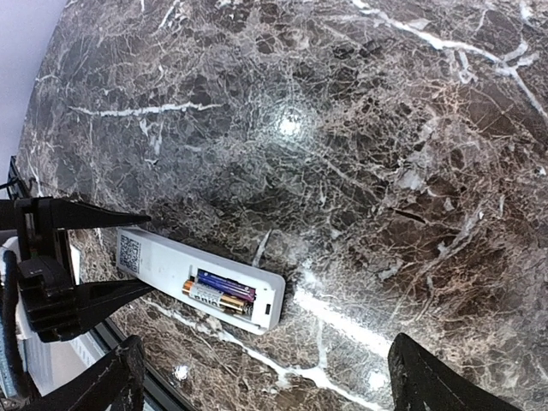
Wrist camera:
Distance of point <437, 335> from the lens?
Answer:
about 13.3 centimeters
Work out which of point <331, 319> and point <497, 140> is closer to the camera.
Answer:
point <497, 140>
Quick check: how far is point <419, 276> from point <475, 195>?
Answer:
about 5.3 centimeters
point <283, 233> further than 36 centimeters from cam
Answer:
no
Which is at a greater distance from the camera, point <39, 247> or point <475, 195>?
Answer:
point <39, 247>
